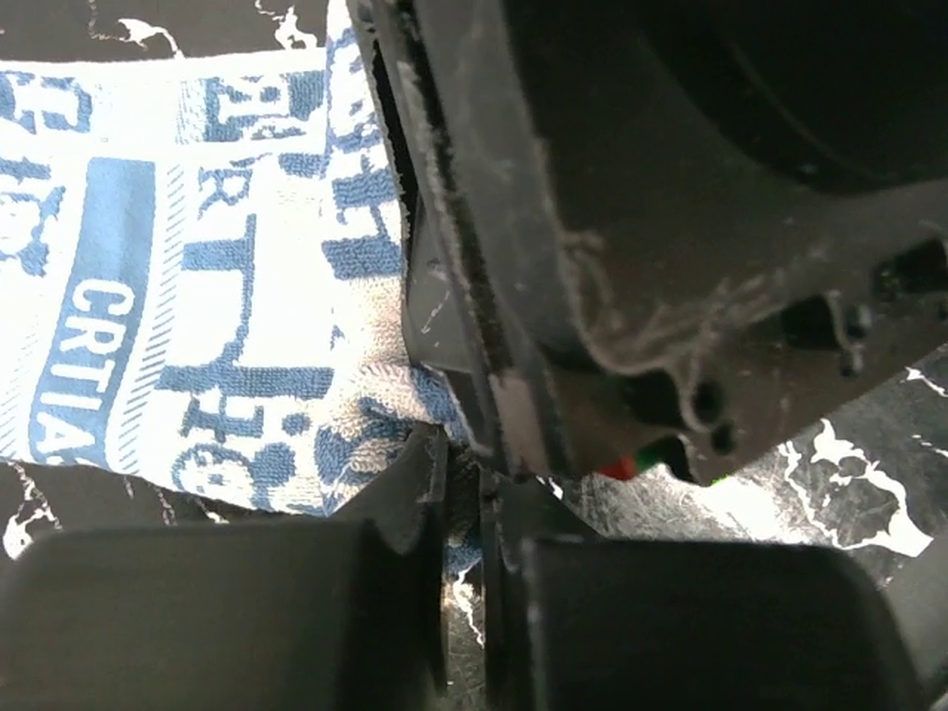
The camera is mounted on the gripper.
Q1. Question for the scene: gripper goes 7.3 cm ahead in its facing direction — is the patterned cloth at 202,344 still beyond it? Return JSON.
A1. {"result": false}

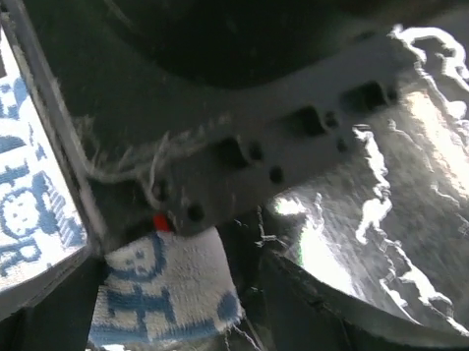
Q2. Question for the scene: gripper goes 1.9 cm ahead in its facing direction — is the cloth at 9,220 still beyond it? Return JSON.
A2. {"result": true}

